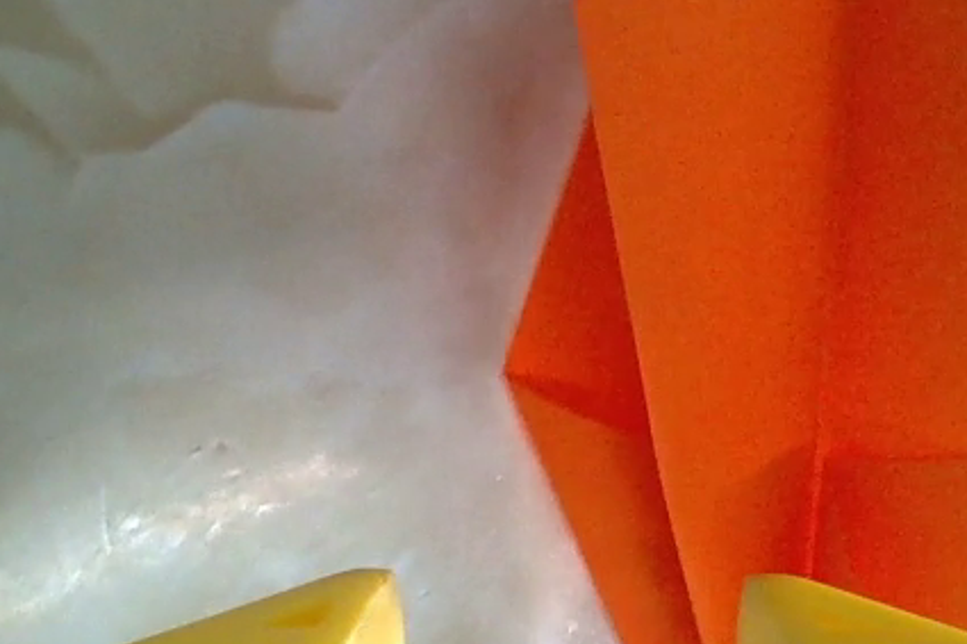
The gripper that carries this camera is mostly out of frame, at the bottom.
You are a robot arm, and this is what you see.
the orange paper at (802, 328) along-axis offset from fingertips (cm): 6.1
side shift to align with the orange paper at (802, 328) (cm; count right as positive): +3.8
